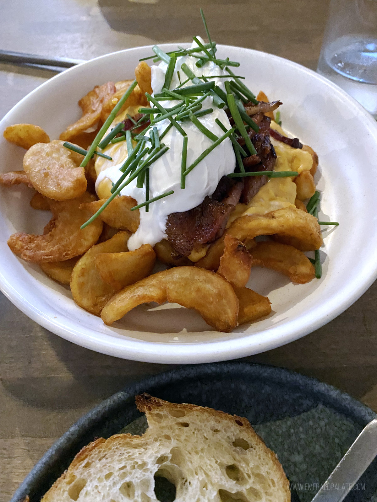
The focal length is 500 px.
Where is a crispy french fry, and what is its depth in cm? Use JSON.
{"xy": [181, 293], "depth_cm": 23.7}
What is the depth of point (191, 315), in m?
0.26
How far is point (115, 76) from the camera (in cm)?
34.9
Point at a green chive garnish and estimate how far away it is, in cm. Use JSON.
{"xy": [107, 124], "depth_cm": 28.1}
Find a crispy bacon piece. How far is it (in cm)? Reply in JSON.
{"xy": [203, 218], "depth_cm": 25.5}
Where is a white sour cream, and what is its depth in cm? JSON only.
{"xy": [173, 160], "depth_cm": 25.0}
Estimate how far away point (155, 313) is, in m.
0.26
